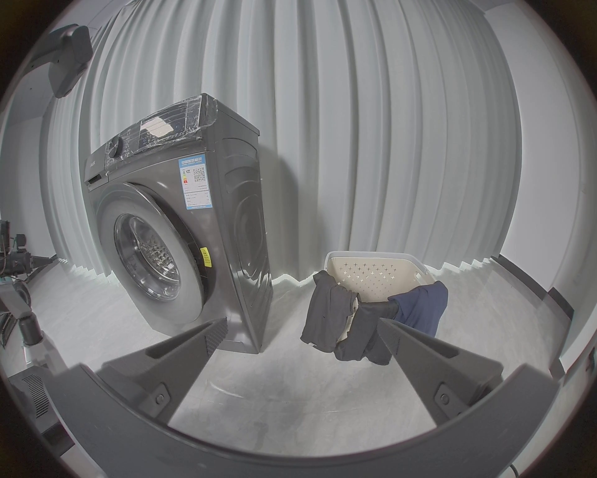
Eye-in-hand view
depth from camera for the grey front-loading washing machine located at (180, 217)
Give it in meters. No need to be exact.
0.32m
depth from camera for the navy garment located at (422, 306)
Give it in meters. No need to be exact.
0.36m
depth from camera for the cream laundry basket located at (378, 270)
Give it in meters. No need to be exact.
0.64m
depth from camera for the spot at pixel (429, 120)
Give it in meters. No need to be exact.
0.63m
depth from camera for the spot at pixel (217, 218)
Give it in meters. No need to be exact.
0.33m
depth from camera for the spot at pixel (266, 275)
Give it in meters. No need to be exact.
0.73m
